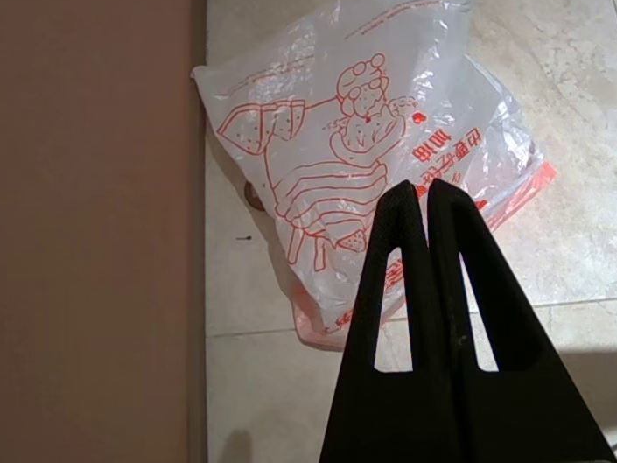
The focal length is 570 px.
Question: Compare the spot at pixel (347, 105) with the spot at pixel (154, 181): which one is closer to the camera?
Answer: spot at pixel (154, 181)

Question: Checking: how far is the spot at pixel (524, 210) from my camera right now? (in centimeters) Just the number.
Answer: 71.2

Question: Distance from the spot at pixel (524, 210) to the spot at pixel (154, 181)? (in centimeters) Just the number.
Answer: 45.3

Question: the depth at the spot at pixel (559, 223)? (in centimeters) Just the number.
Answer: 70.1

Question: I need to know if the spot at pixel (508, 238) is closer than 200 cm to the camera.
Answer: Yes.

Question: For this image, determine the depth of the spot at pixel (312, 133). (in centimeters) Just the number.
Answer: 66.8

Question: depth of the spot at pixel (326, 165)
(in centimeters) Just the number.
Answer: 63.7

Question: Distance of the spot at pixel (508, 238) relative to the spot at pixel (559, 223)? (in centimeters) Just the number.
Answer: 7.0

